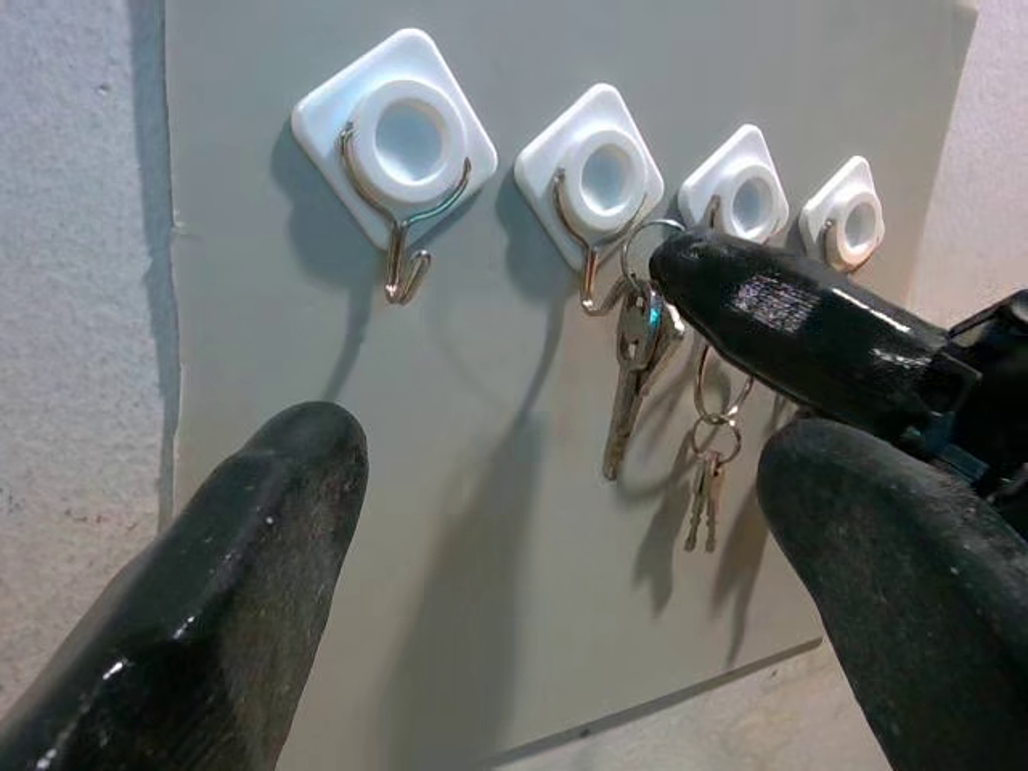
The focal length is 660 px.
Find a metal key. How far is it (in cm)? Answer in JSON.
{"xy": [640, 317], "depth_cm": 21.9}
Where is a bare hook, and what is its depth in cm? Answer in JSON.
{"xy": [405, 269], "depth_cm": 18.1}
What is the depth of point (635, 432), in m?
0.238
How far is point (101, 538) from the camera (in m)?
0.165
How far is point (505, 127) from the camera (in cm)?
18.5
